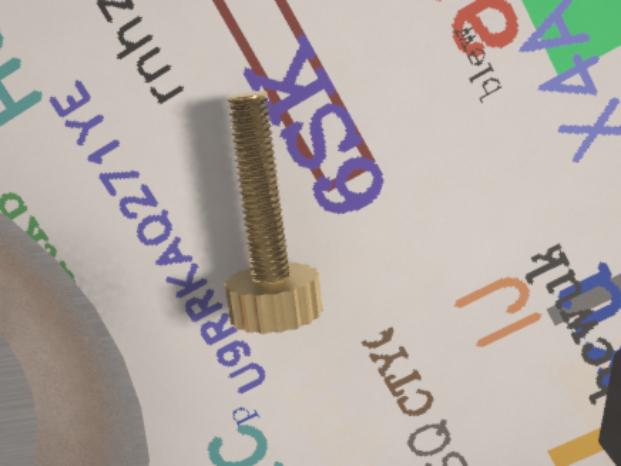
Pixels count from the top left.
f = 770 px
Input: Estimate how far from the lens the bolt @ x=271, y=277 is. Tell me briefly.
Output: Roughly 19.0 centimeters from the viewpoint.
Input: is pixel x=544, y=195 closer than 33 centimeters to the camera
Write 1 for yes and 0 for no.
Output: 1
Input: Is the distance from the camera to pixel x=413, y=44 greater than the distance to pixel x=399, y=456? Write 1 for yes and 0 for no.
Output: 0
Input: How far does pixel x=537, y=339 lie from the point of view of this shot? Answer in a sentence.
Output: The camera is 21.1 centimeters from pixel x=537, y=339.
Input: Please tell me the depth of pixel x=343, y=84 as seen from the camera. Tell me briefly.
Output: 19.2 centimeters or so.
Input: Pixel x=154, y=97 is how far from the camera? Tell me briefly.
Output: 19.3 centimeters, roughly.
